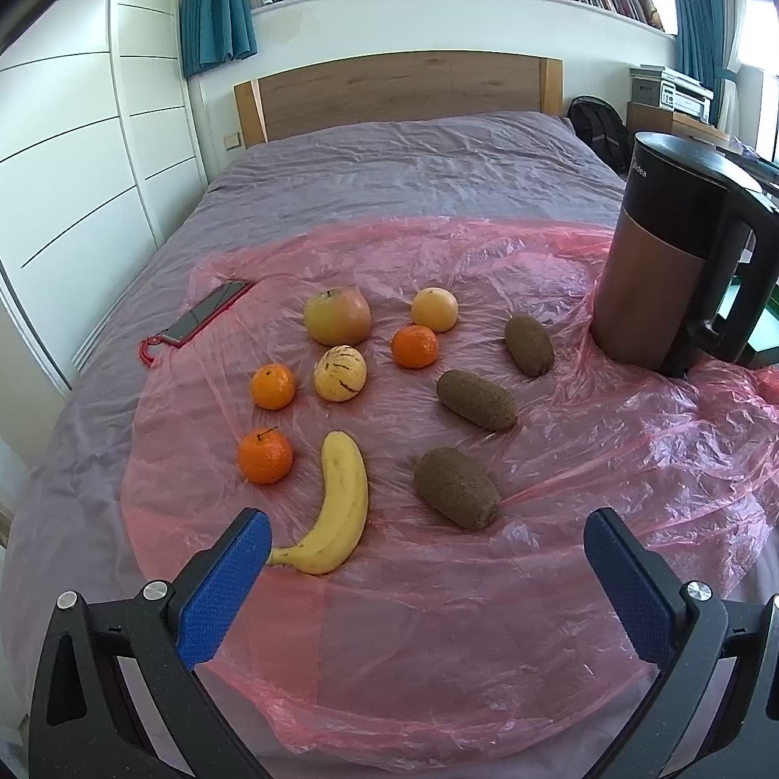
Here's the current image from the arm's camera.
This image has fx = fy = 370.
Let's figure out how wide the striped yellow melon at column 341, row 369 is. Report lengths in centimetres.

5.0

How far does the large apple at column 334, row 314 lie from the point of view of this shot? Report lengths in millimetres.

369

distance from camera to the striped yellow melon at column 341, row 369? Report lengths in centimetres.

31.9

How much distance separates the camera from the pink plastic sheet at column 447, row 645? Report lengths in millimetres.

181

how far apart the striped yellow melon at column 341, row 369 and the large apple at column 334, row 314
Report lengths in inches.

3.3

